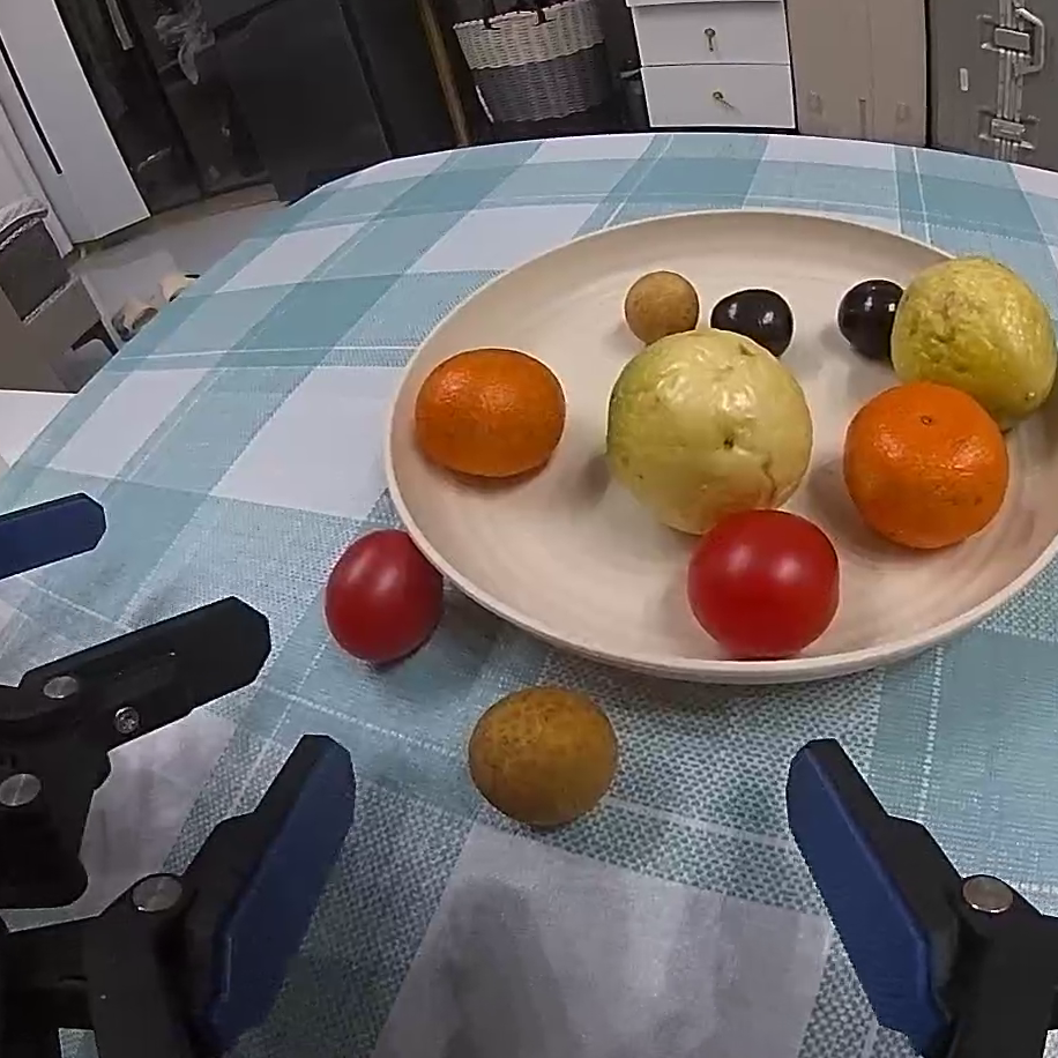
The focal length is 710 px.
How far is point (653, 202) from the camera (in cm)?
34.0
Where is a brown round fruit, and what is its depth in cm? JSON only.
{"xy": [541, 755], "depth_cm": 13.3}
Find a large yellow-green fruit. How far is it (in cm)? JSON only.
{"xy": [710, 431], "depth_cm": 15.0}
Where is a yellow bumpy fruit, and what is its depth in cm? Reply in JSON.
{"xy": [976, 335], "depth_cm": 15.7}
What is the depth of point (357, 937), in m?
0.14
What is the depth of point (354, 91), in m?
1.63
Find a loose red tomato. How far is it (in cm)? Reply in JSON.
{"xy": [381, 595], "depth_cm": 16.7}
